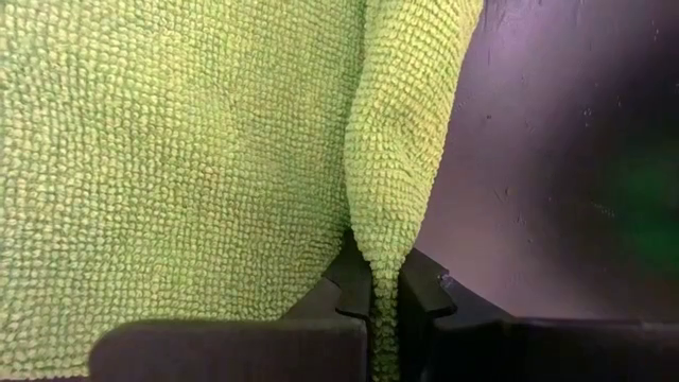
In this image, the depth of the towel at x=393, y=212 is roughly 0.09 m.
Measured point to point, the towel at x=393, y=212 and the spot at x=469, y=58 are 0.07 m apart.
Seen from the camera, the spot at x=533, y=308 lies at a depth of 0.16 m.
